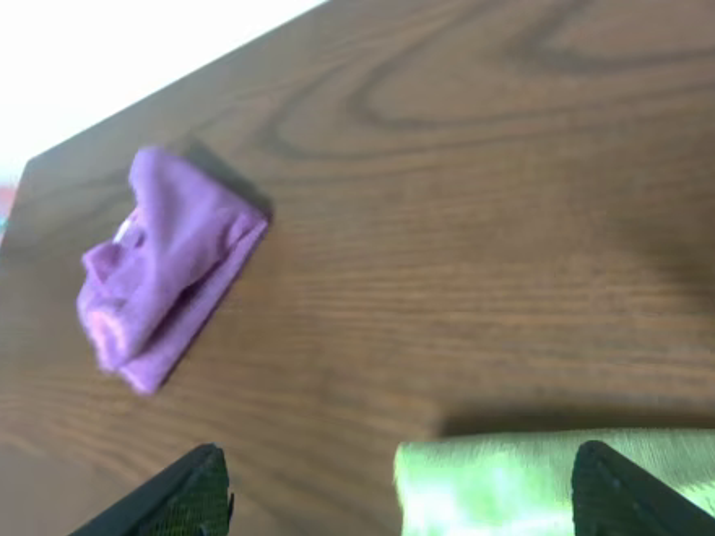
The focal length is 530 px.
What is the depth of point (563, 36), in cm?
25.0
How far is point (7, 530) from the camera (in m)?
0.459
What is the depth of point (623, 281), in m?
0.205
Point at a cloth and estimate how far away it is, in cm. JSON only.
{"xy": [164, 268], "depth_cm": 31.8}
